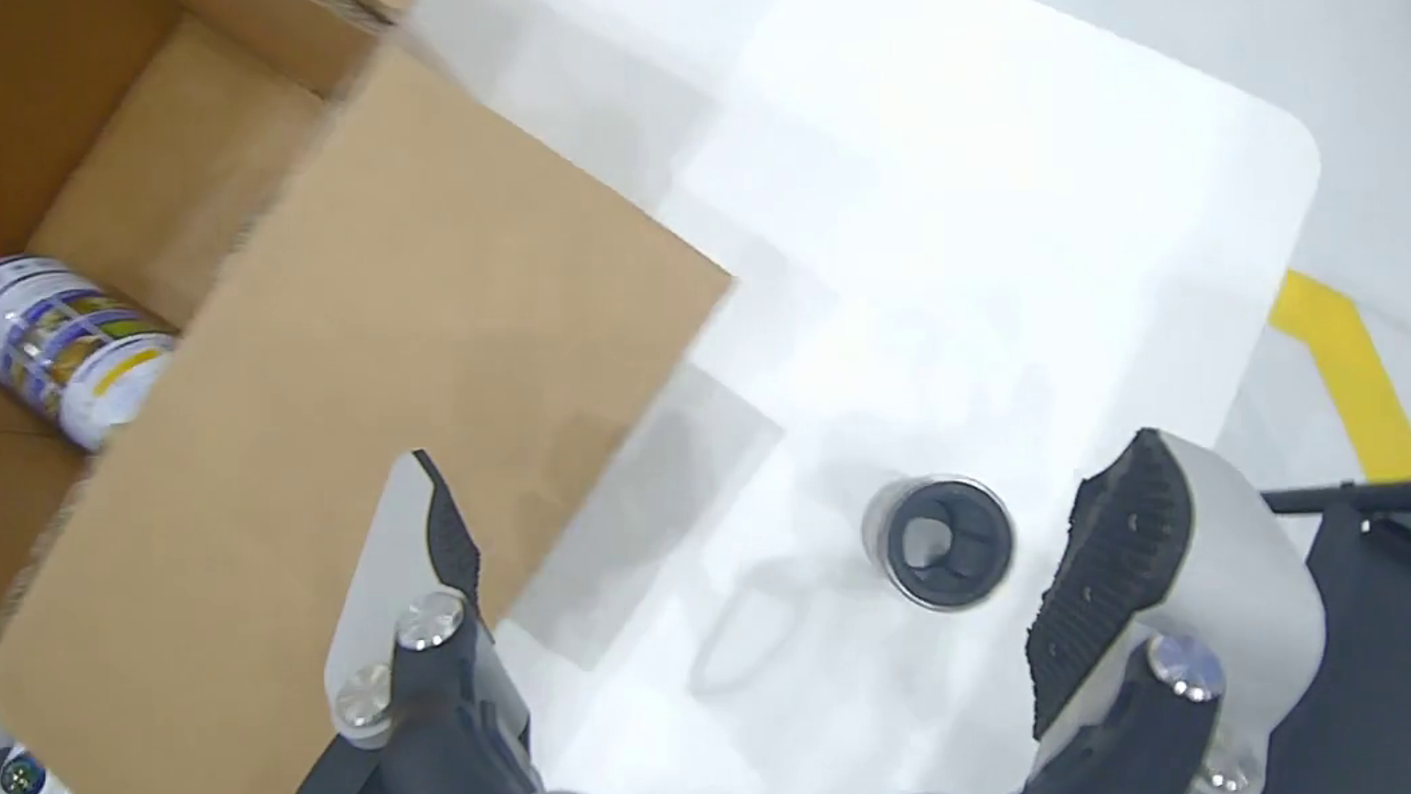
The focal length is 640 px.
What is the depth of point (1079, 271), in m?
0.320
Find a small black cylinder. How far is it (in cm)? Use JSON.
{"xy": [944, 544], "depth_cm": 26.9}
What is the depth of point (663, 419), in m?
0.324
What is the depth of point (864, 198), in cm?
33.0
